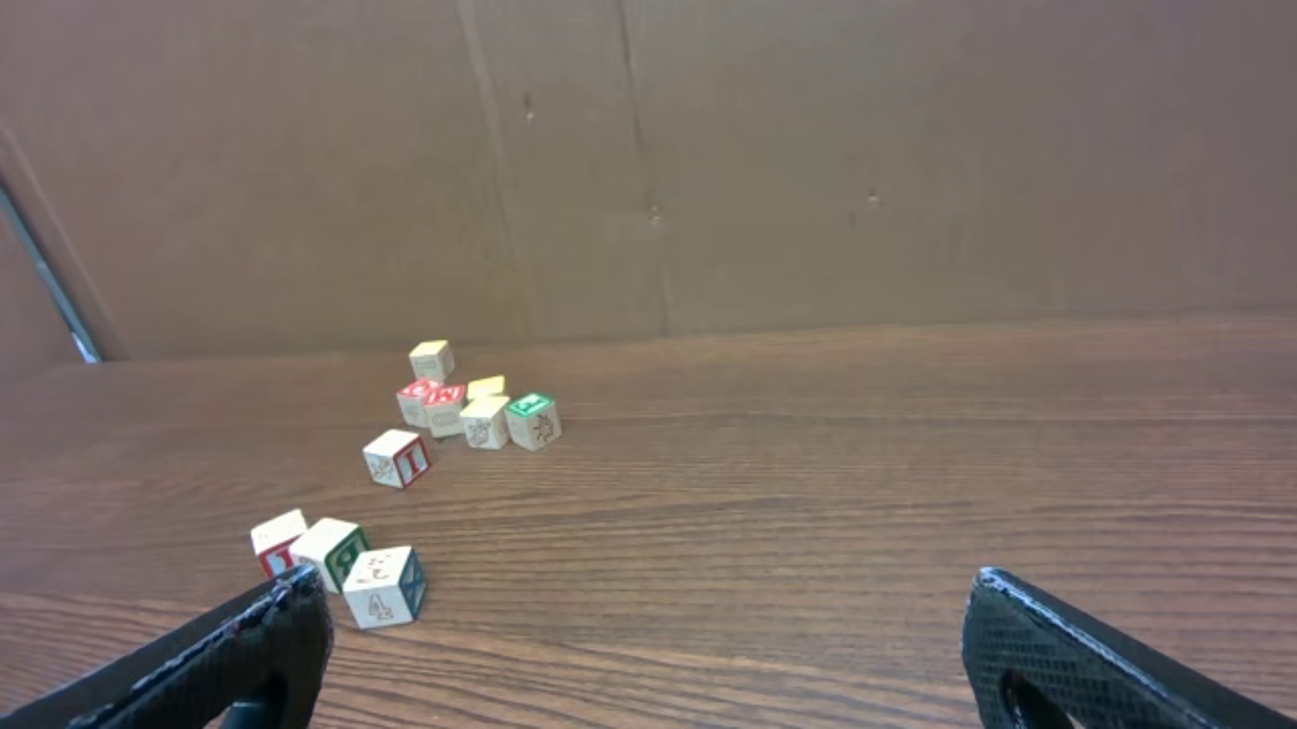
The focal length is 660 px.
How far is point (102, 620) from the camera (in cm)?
39.6
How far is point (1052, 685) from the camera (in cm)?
7.5
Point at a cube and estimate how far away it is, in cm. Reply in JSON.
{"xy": [398, 458], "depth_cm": 47.0}
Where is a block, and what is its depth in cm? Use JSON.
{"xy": [386, 588], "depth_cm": 34.3}
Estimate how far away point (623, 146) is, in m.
0.586
